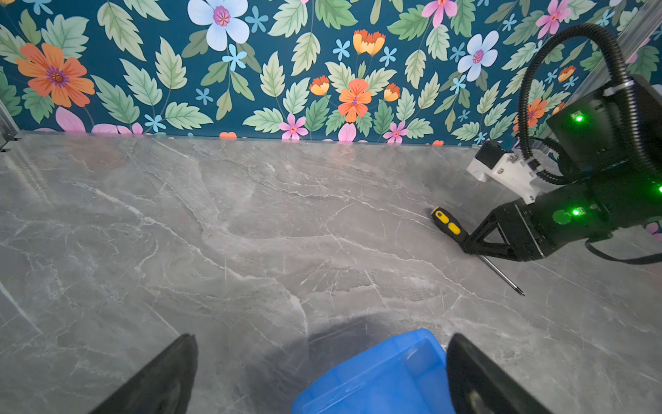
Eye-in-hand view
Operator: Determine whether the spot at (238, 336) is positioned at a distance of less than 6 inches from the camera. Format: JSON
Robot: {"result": false}
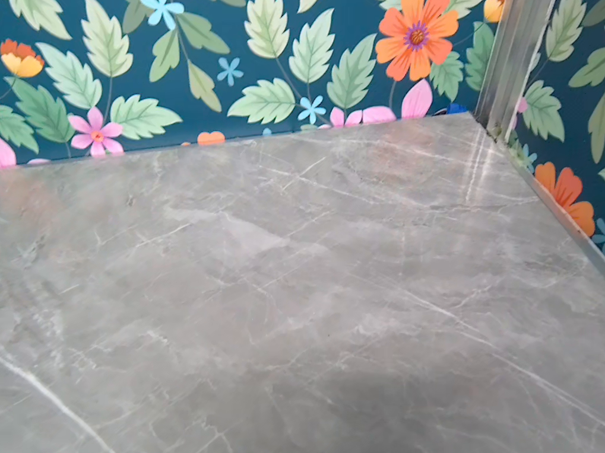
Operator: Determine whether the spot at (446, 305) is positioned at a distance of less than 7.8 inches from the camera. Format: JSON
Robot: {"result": false}
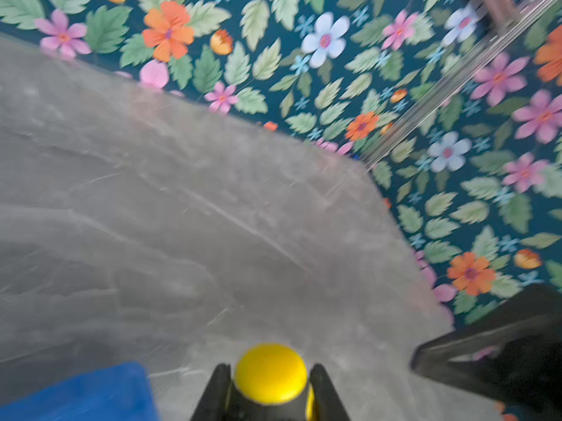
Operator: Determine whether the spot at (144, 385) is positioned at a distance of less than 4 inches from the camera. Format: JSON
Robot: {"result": false}
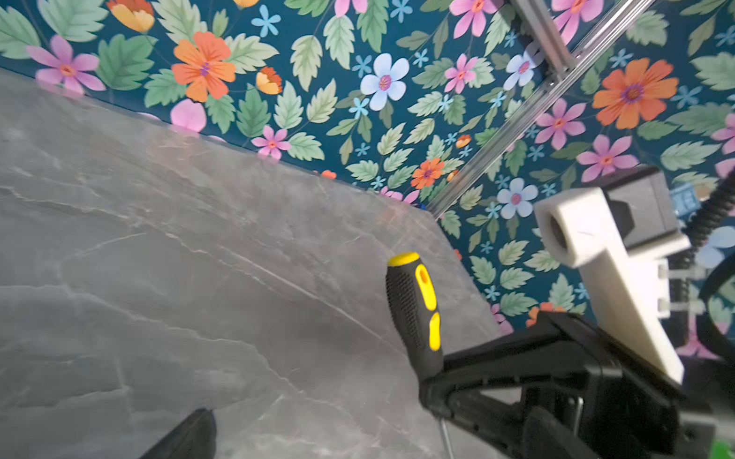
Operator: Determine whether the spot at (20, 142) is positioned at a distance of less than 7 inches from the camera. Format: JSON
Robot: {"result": false}
